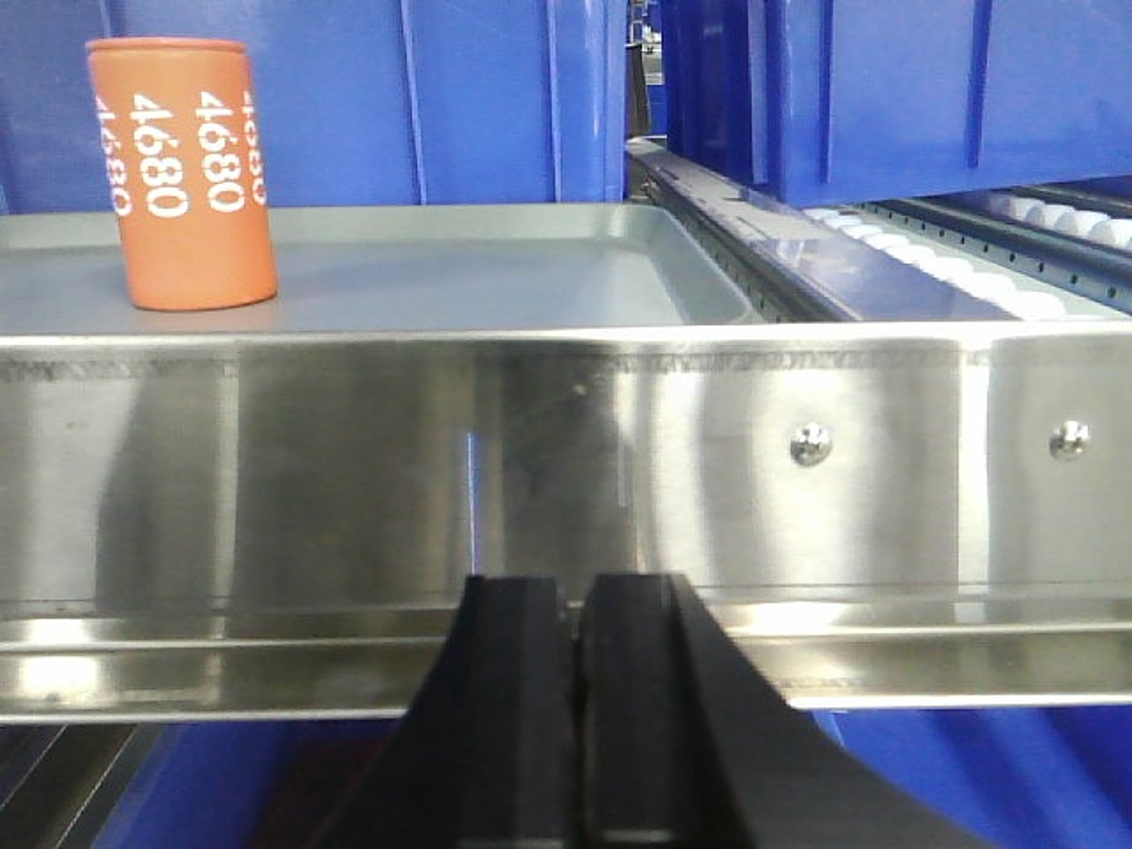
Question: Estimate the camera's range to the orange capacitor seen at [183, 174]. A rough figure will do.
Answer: around 27 cm

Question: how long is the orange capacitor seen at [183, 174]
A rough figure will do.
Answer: around 8 cm

